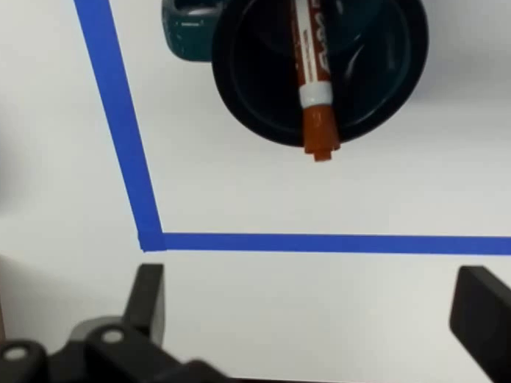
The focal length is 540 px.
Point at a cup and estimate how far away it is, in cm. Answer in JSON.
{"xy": [241, 15], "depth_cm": 25.2}
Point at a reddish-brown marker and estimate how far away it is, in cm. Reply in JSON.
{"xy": [320, 127], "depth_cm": 27.6}
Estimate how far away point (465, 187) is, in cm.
42.1
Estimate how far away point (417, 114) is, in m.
0.38
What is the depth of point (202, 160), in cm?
43.3
